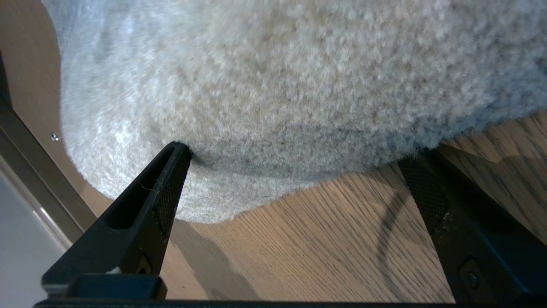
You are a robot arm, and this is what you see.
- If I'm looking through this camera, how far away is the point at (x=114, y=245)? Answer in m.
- 0.068 m
